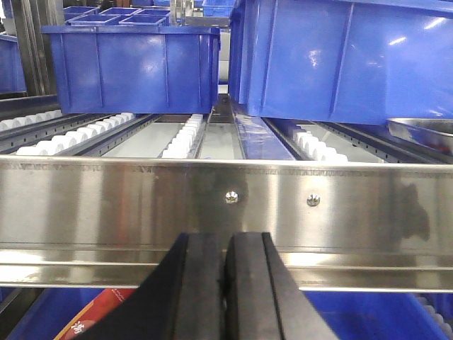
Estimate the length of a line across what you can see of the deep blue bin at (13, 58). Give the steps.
Actual span ~ 15.0 cm
Edges: (13, 37), (13, 91)
Span in the image = 91 - 37 = 54 px
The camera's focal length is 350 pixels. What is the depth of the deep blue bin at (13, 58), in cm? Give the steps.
Depth = focal length * actual span / span in the image = 350 * 15.0 / 54 = 97.2 cm
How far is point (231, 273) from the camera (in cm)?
8.8
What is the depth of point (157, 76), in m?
0.720
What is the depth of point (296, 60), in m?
0.491
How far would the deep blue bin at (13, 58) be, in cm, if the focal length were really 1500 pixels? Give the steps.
Depth = focal length * actual span / span in the image = 1500 * 15.0 / 54 = 416.7 cm
